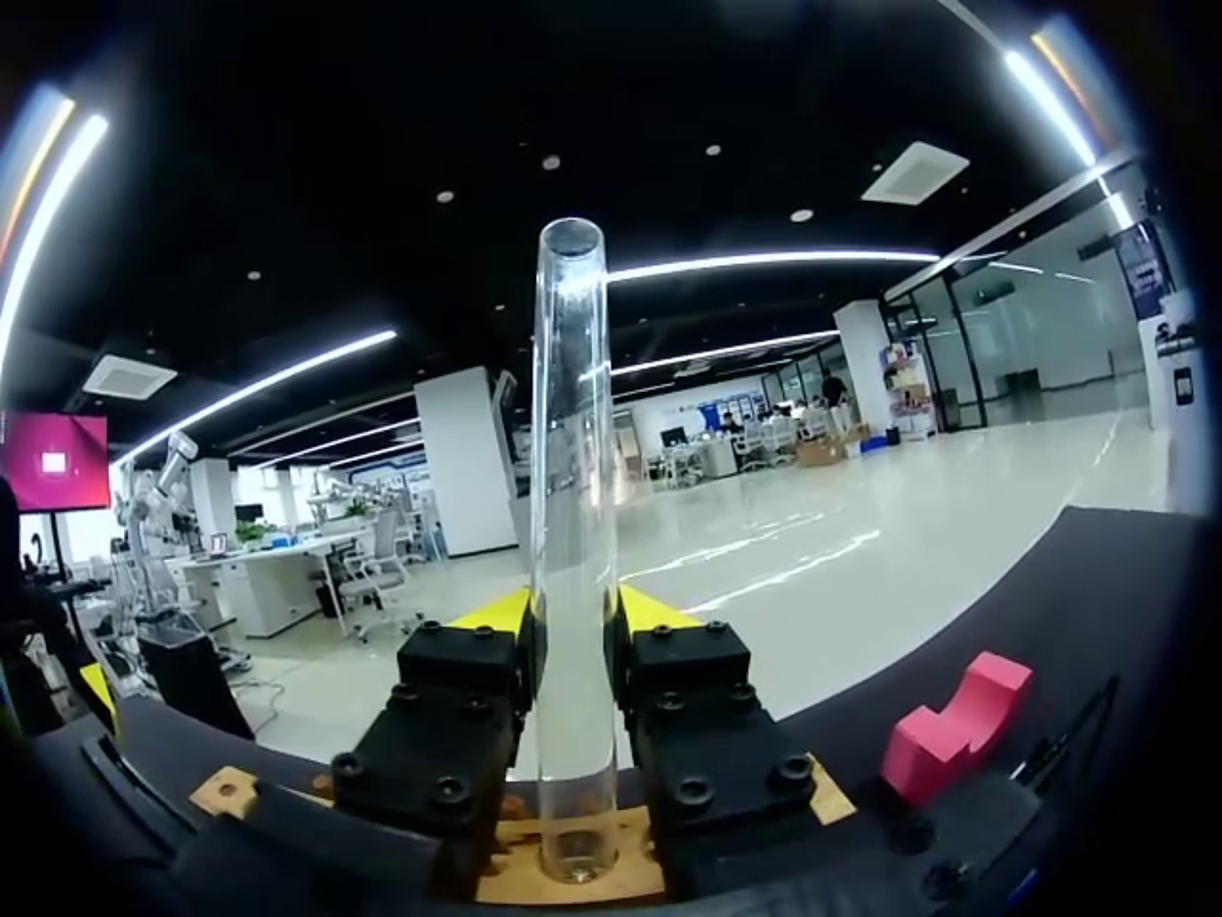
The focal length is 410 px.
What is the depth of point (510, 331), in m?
4.331
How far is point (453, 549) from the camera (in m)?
4.862
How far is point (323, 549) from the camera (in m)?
2.707
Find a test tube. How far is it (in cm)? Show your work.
Location: (575, 591)
Edges: (533, 550), (615, 550)
Span in the image = 615 - 533 = 82 px
Actual span ~ 2.1 cm
Distance from the camera = focal length * actual span / span in the image = 410 * 2.1 / 82 = 10.5 cm
